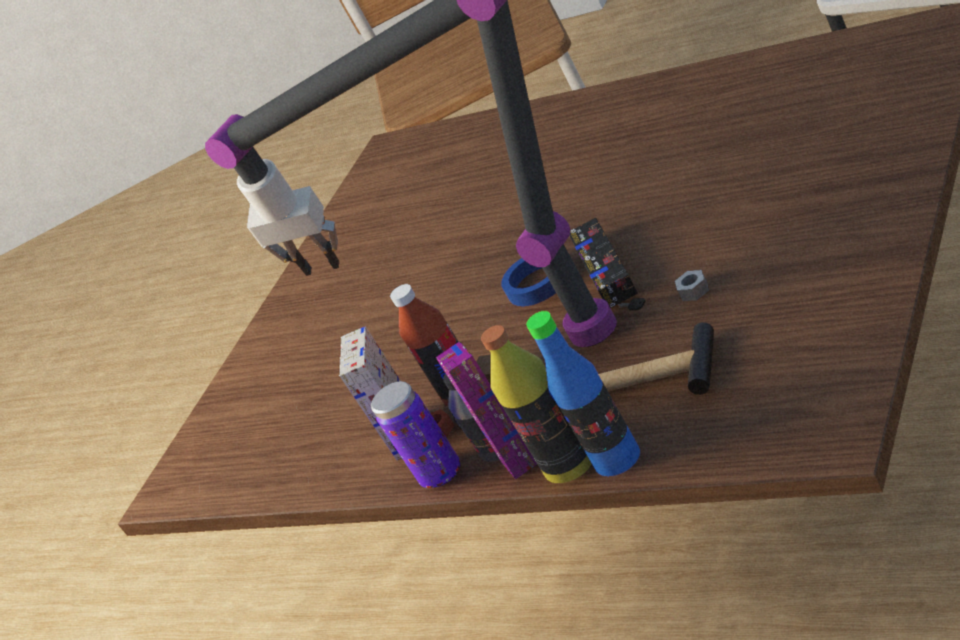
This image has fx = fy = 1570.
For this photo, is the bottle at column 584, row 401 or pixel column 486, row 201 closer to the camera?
the bottle at column 584, row 401

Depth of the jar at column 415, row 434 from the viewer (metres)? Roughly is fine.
about 2.0 m

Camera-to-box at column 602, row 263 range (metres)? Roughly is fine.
about 2.2 m

